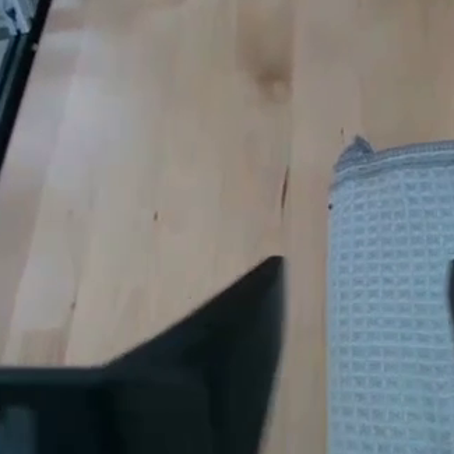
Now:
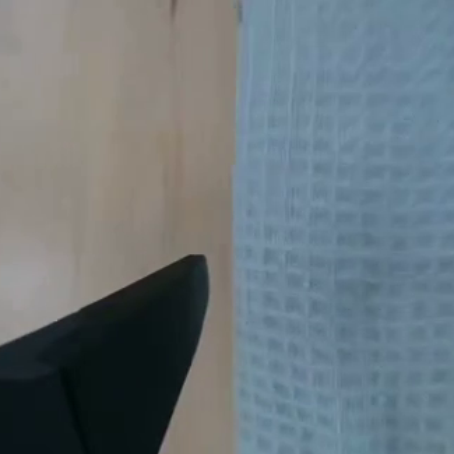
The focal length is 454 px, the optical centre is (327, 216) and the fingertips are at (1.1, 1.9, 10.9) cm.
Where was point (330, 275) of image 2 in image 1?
[398, 360]
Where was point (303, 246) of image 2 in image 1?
[379, 341]
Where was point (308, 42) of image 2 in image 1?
[375, 224]
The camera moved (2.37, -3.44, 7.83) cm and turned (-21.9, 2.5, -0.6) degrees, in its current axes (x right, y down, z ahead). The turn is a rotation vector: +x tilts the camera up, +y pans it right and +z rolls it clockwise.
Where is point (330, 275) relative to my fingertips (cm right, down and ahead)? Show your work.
Same point in image 1: (398, 360)
Lens distortion: small
Corrected for the turn = (398, 360) rotated by (21.9, -2.5, 0.6) degrees = (374, 182)
Disparity in y = 182 - 275 = -93 px
Pixels from centre = 182 - 216 = -34 px
Depth = (focal length · move down - pixels from centre · move ahead) / disparity = (454 · (-3.44) - (-34) · 7.83) / (-93) = (-1561.76 - (-266.22)) / (-93) = -1295.54 / (-93) = 13.9 cm
Right of the camera = (x - centre x) · depth / focal length = (330 - 327) · 13.9 / 454 = 0.1 cm
Down from the camera = (y - centre y) · depth / focal length = (275 - 216) · 13.9 / 454 = 1.8 cm
From the fingertips = (right, down, depth) - fingertips = (0.1, 1.8, 13.9) - (1.1, 1.9, 10.9) = (-1.0, -0.1, 3.0) cm
Between the fingers? no
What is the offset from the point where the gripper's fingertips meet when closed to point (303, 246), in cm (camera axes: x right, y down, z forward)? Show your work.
Same point in image 1: (379, 341)
Lens distortion: small
Corrected for the turn = (379, 341) rotated by (21.9, -2.5, 0.6) degrees = (357, 164)
Disparity in y = 164 - 246 = -82 px
Pixels from centre = 164 - 216 = -52 px
Depth = (focal length · move down - pixels from centre · move ahead) / disparity = (454 · (-3.44) - (-52) · 7.83) / (-82) = (-1561.76 - (-407.16)) / (-82) = -1154.6 / (-82) = 14.1 cm
Right of the camera = (x - centre x) · depth / focal length = (303 - 327) · 14.1 / 454 = -0.7 cm
Down from the camera = (y - centre y) · depth / focal length = (246 - 216) · 14.1 / 454 = 0.9 cm
From the fingertips = (right, down, depth) - fingertips = (-0.7, 0.9, 14.1) - (1.1, 1.9, 10.9) = (-1.8, -1.0, 3.2) cm
Between the fingers? no
